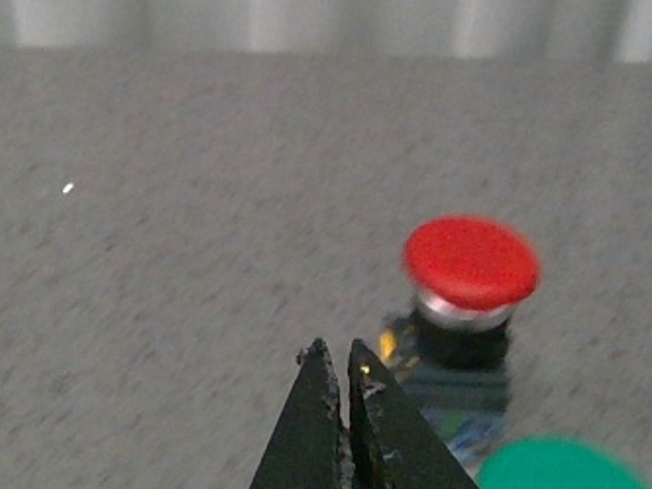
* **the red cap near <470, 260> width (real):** 0.04 metres
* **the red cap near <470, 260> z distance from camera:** 0.22 metres
